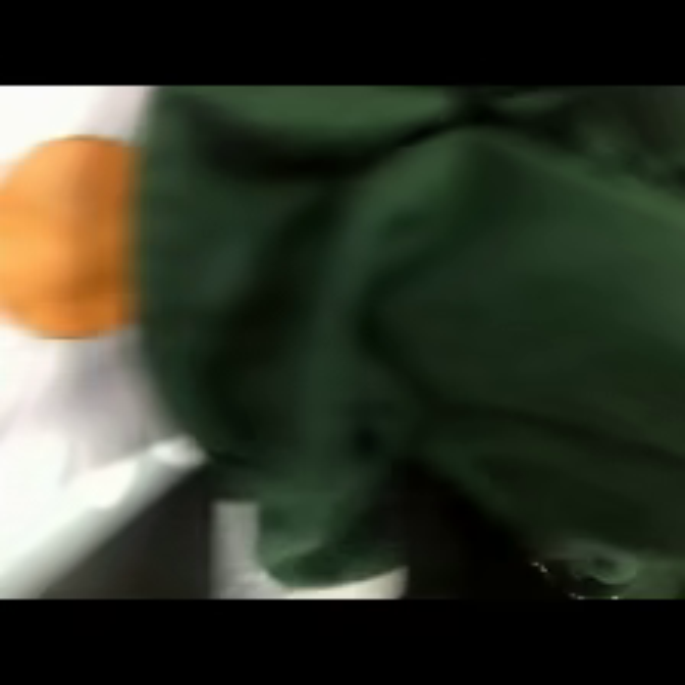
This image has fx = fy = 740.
* **the spot at pixel column 68, row 310 camera depth:** 0.14 m
* **the spot at pixel column 117, row 499 depth from viewpoint:** 0.17 m
* **line length the spot at pixel column 29, row 408 to the spot at pixel column 44, row 246:** 0.03 m
* **the spot at pixel column 44, row 246 camera depth:** 0.13 m
* **distance camera to the spot at pixel column 29, row 408:** 0.14 m
* **deeper object, the spot at pixel column 62, row 499 vs the spot at pixel column 56, row 227:** the spot at pixel column 62, row 499
* **depth of the spot at pixel column 209, row 206:** 0.14 m
